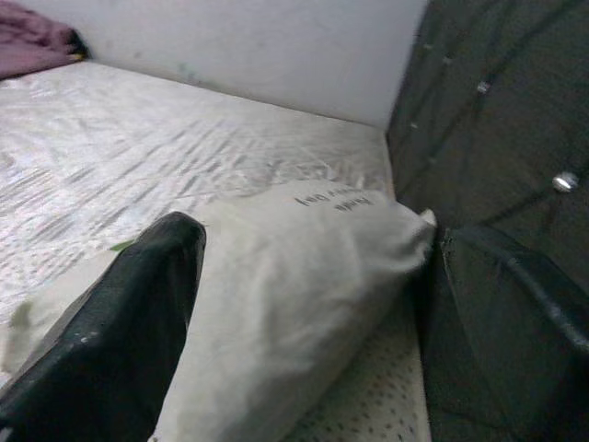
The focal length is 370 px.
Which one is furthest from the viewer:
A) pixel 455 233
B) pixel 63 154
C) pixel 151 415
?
pixel 63 154

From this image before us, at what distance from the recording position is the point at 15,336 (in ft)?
1.529

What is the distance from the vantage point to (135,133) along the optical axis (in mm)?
1070

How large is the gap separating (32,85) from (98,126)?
399 millimetres

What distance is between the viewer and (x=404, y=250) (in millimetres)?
582

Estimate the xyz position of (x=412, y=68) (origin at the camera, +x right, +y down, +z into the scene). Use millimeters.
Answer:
(385, -486, 1227)

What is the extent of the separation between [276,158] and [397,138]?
15.63 inches

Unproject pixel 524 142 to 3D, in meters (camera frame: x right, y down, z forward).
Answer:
(0.268, -0.088, 0.439)

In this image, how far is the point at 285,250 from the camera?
1.561 feet

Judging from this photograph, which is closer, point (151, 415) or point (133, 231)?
point (151, 415)

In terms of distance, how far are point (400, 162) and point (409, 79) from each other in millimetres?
356

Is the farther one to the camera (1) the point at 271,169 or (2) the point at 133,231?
(1) the point at 271,169

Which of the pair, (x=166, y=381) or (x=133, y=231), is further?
(x=133, y=231)

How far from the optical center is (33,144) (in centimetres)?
92.2

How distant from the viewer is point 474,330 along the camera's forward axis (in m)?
0.090

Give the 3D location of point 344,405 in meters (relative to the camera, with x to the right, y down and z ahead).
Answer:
(0.065, 0.246, 0.492)

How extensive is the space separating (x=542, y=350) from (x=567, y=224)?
13.14 inches

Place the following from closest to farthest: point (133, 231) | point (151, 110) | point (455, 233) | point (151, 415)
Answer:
point (151, 415) → point (455, 233) → point (133, 231) → point (151, 110)

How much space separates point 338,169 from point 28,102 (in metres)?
0.944

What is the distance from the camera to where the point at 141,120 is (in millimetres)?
1157

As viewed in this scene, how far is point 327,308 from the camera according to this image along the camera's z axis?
44.2cm

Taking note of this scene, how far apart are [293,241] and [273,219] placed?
53 millimetres

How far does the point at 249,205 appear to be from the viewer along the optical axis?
1.885 ft
